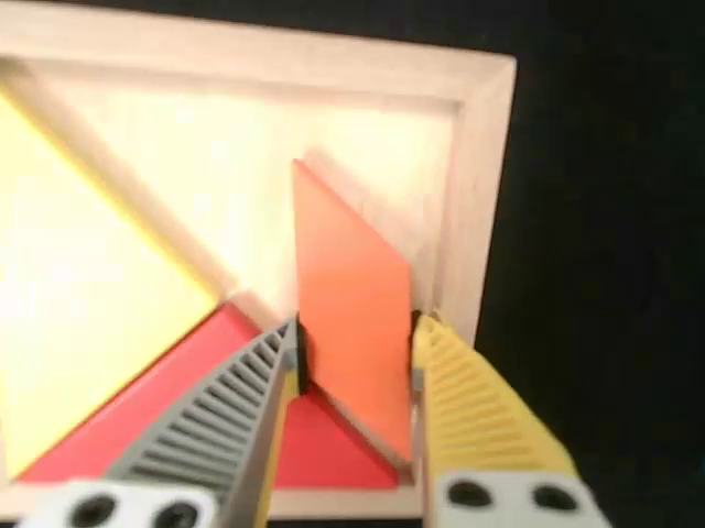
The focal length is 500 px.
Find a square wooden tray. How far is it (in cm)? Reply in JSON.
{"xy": [192, 114], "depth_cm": 12.3}
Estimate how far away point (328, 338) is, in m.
0.127
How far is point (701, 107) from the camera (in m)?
0.137
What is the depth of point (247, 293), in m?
0.136
